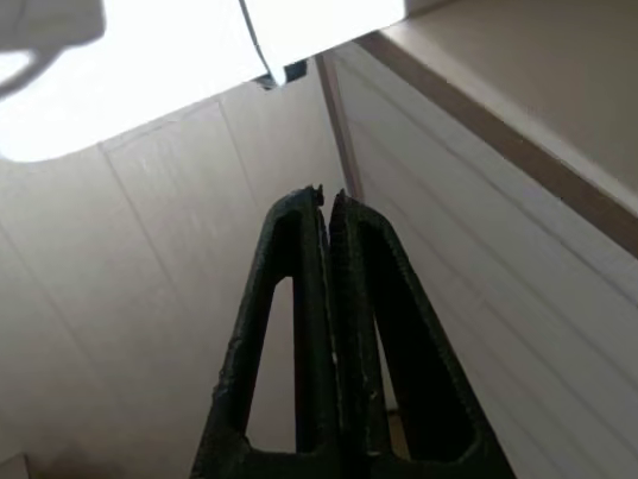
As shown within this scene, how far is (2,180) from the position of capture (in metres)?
1.157

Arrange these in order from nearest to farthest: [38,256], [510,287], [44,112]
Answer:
[44,112] → [510,287] → [38,256]

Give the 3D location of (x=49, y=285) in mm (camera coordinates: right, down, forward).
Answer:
(-472, 81, 1304)

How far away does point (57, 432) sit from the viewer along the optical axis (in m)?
1.486

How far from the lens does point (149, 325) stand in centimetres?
144.5

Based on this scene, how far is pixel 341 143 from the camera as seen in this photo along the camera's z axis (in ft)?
4.506

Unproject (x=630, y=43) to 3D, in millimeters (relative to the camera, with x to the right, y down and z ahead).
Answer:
(132, -84, 340)

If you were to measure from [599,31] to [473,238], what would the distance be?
2.246 feet

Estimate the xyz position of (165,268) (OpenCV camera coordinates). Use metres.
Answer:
(-0.283, 0.052, 1.387)

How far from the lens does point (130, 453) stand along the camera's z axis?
5.261ft

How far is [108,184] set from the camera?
1247mm

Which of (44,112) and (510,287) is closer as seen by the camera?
(44,112)

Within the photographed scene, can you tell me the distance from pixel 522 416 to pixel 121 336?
72.9cm

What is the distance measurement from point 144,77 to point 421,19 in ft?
0.464

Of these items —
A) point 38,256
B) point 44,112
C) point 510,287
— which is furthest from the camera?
point 38,256

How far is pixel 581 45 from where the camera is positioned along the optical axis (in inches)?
13.58

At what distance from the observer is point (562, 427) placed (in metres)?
1.058

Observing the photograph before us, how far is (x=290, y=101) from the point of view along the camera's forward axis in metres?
1.295

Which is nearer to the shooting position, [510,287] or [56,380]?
[510,287]

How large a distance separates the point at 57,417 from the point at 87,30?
130.4 centimetres

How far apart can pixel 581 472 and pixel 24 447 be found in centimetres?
102.6

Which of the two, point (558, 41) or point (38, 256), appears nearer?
point (558, 41)

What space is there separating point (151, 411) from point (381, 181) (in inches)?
27.63
